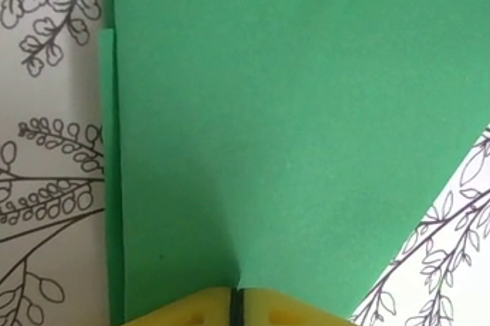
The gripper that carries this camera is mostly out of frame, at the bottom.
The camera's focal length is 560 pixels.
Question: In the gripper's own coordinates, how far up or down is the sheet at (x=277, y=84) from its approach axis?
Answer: Up: 3.6 cm.

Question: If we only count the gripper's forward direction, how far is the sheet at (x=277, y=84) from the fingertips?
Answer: 1.5 cm.

